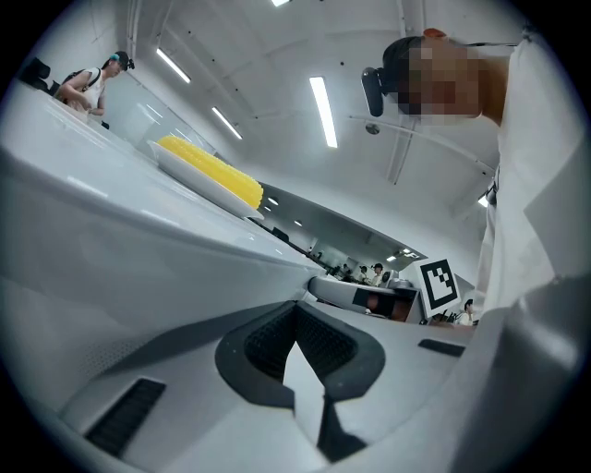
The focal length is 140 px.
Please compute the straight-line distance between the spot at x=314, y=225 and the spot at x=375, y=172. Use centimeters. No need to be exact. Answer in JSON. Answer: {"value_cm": 278}
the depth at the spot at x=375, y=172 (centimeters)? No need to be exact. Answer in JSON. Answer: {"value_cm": 296}
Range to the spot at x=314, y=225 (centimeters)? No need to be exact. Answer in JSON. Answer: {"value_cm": 516}
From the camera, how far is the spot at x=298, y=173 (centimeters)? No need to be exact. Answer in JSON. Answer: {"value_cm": 380}
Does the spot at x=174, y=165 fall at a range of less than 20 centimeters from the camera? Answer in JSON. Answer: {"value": true}
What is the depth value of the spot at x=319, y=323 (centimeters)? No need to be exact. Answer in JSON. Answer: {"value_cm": 8}
